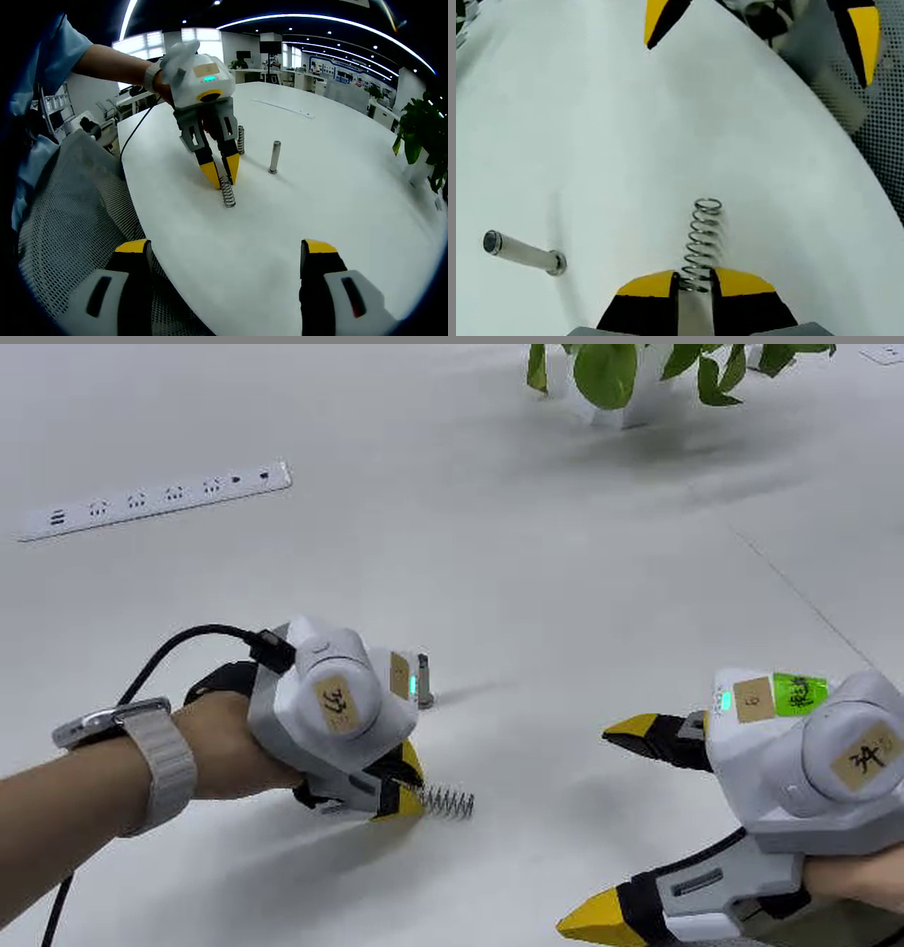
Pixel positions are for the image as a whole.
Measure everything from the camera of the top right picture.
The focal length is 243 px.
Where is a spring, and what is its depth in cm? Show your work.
Location: (703, 244)
Edge pixels: (688, 242), (721, 249)
Apparent size = sqrt((721 - 688)^2 + (249 - 242)^2) = 34 px
Actual size ≈ 1.9 cm
Depth = focal length * actual size / apparent size = 243 * 1.9 / 34 = 13.6 cm
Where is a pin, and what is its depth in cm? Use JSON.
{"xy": [523, 250], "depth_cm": 9.5}
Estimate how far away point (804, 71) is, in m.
0.202
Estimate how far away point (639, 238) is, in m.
0.135
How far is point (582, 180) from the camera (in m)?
0.157
